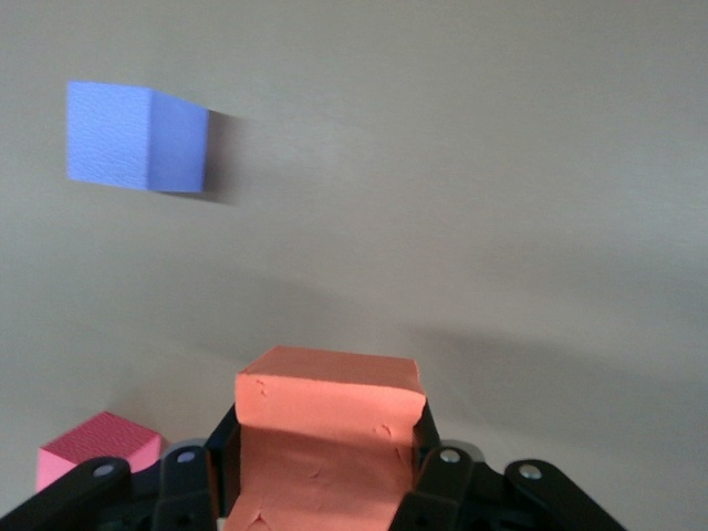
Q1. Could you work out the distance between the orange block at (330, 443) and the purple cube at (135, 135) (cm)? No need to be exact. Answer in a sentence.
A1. Going straight from the orange block at (330, 443) to the purple cube at (135, 135) covers 22 cm.

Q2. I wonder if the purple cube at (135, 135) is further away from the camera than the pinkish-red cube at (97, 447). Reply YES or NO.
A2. NO

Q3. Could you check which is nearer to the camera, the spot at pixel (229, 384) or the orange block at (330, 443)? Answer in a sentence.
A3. Of the two, the spot at pixel (229, 384) and the orange block at (330, 443), the one nearest the camera is the orange block at (330, 443).

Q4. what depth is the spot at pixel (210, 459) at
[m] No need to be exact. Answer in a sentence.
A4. The range from the camera to the spot at pixel (210, 459) is 0.12 m.

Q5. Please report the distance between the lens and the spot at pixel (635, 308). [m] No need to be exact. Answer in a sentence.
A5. Relative to the camera, the spot at pixel (635, 308) sits at a depth of 0.26 m.

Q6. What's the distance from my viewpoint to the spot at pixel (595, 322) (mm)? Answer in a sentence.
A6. From the viewpoint of this photo, the spot at pixel (595, 322) is 265 mm away.

